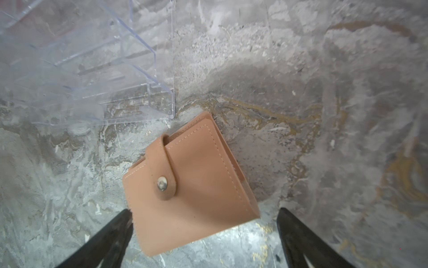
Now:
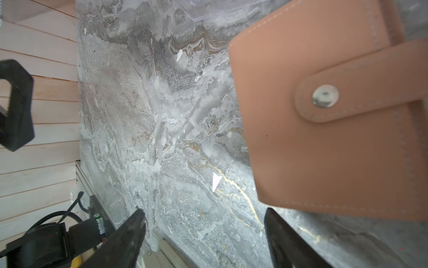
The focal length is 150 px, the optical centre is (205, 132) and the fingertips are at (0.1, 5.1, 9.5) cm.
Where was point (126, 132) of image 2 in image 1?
[23, 213]
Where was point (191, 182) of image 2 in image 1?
[73, 247]
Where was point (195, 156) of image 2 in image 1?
[73, 224]
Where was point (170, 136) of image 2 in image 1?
[57, 211]
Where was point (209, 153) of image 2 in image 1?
[80, 220]
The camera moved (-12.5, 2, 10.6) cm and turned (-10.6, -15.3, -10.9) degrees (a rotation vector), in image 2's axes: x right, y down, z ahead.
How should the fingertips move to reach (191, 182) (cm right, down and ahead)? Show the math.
In image 1: (73, 247)
Lens distortion: small
Corrected for the turn = (73, 247) rotated by (10.6, 15.3, 10.9) degrees = (128, 177)
Parallax in x = 128 - 191 = -63 px
Pixels from centre = 128 - 205 = -77 px
Depth = (focal length · move right - pixels from centre · move ahead) / parallax = (150 · (-12.5) - (-77) · 10.6) / (-63) = (-1875 - (-816.2)) / (-63) = -1058.8 / (-63) = 16.8 cm
Right of the camera ≈ -1.6 cm
Down from the camera ≈ 5.3 cm
From the fingertips = (right, down, depth) - fingertips = (-1.6, 5.3, 16.8) - (0.1, 5.1, 9.5) = (-1.7, 0.2, 7.3) cm
Would closing now pinch that exact spot? no
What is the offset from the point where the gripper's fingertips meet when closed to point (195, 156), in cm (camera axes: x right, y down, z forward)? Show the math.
In image 1: (73, 224)
Lens distortion: small
Corrected for the turn = (73, 224) rotated by (10.6, 15.3, 10.9) degrees = (129, 161)
Parallax in x = 129 - 195 = -66 px
Pixels from centre = 129 - 205 = -76 px
Depth = (focal length · move right - pixels from centre · move ahead) / parallax = (150 · (-12.5) - (-76) · 10.6) / (-66) = (-1875 - (-805.6)) / (-66) = -1069.4 / (-66) = 16.2 cm
Right of the camera ≈ -1.1 cm
Down from the camera ≈ 2.4 cm
From the fingertips = (right, down, depth) - fingertips = (-1.1, 2.4, 16.2) - (0.1, 5.1, 9.5) = (-1.2, -2.7, 6.7) cm
Would closing now pinch that exact spot? no
